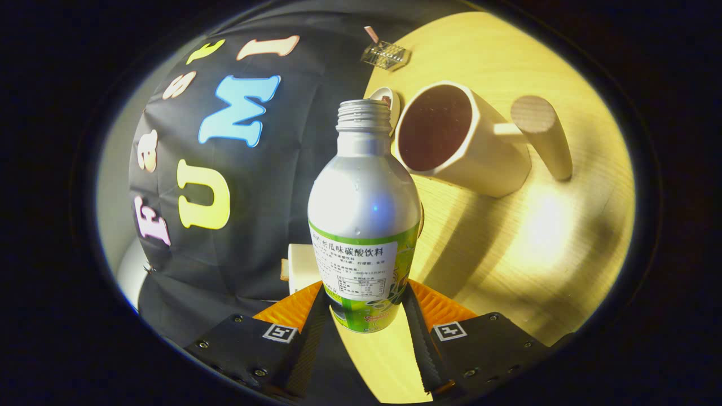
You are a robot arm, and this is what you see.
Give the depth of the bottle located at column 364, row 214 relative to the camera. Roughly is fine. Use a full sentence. Along the camera's viewing axis, the bottle located at column 364, row 214 is 0.08 meters out.
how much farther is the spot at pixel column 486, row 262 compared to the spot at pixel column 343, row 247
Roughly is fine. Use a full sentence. The difference in camera distance, the spot at pixel column 486, row 262 minus the spot at pixel column 343, row 247, is 0.07 meters.
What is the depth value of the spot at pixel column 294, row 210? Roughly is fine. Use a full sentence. The spot at pixel column 294, row 210 lies at roughly 0.67 meters from the camera.
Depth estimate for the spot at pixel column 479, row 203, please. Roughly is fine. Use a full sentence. Looking through the camera, the spot at pixel column 479, row 203 is about 0.16 meters away.
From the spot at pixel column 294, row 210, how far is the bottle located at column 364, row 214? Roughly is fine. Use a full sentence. The direct distance between the spot at pixel column 294, row 210 and the bottle located at column 364, row 214 works out to 0.66 meters.
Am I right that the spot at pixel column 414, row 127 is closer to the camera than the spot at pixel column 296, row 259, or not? Yes
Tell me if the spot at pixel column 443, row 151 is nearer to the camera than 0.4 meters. Yes
